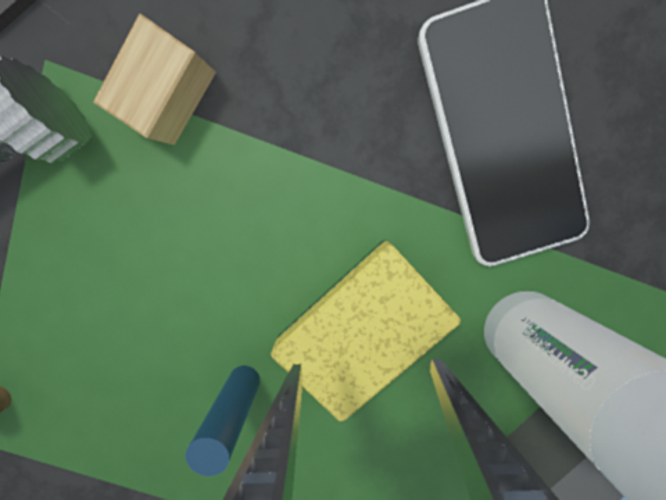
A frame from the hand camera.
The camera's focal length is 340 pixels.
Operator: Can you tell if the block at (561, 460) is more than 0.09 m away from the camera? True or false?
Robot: true
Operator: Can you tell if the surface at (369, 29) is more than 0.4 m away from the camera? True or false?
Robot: false
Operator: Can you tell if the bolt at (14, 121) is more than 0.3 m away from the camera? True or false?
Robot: false
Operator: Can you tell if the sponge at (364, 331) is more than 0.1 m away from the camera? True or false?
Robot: true
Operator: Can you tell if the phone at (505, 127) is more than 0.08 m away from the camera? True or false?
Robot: true
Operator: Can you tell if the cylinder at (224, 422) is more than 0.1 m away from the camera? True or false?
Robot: true
